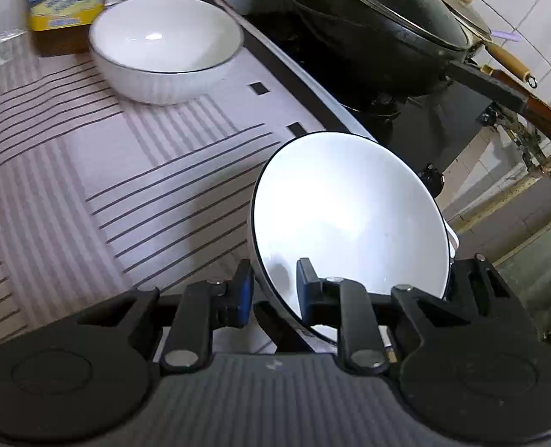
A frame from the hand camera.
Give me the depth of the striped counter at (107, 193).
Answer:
0.178 m
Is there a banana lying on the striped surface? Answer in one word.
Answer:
No
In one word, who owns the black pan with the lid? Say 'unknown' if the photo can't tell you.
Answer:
Unknown
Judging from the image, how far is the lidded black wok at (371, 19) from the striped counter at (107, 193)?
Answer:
0.282 m
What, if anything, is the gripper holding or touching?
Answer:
The gripper is holding a white bowl by its rim.
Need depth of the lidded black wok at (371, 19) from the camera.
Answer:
0.257 m
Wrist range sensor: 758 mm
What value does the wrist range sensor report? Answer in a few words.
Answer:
758 mm
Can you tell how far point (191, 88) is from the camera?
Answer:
0.189 m
